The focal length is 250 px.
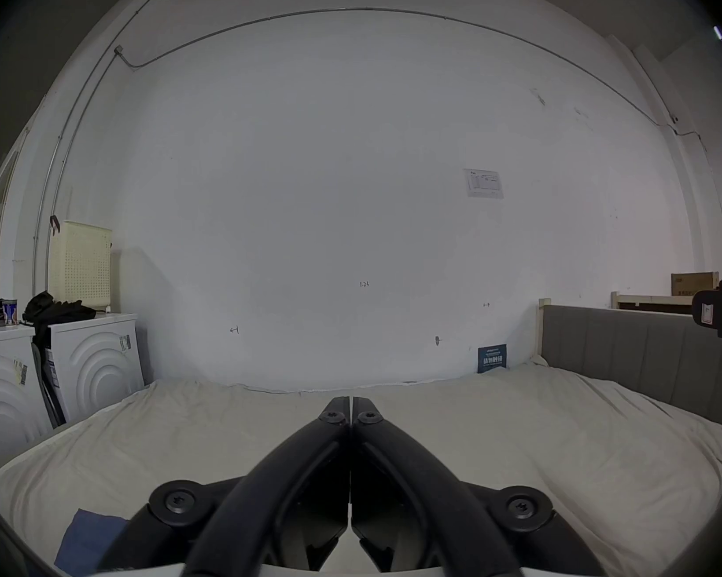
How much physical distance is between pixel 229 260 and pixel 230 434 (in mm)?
819

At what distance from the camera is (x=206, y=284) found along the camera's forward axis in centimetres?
111.8

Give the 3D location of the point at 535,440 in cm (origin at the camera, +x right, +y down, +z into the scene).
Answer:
(47.3, 40.8, 48.9)

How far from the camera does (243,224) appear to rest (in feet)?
3.701

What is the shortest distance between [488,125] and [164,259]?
2.034m

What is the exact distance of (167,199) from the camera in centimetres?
110.9

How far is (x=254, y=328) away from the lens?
1.123 meters

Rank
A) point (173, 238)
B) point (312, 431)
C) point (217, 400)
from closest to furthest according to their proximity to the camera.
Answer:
point (312, 431), point (217, 400), point (173, 238)

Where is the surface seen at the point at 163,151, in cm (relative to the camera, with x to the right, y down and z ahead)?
(-124.6, -87.8, 110.2)

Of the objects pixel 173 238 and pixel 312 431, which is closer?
pixel 312 431

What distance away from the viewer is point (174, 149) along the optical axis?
3.631ft

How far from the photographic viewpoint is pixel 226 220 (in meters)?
1.125

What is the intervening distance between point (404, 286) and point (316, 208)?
555 millimetres

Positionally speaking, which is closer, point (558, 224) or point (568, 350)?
point (568, 350)

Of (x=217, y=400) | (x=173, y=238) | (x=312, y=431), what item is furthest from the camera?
(x=173, y=238)

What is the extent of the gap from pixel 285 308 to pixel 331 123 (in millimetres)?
991

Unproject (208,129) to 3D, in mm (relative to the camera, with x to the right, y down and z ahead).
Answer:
(-903, -954, 1116)

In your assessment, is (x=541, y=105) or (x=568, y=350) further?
(x=541, y=105)

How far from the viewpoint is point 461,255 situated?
45.85 inches

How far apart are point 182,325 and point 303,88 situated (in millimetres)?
1508

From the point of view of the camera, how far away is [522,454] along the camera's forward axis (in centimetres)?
45.2

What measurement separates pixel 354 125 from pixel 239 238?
0.833m

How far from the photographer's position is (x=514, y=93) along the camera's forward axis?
3.903 feet
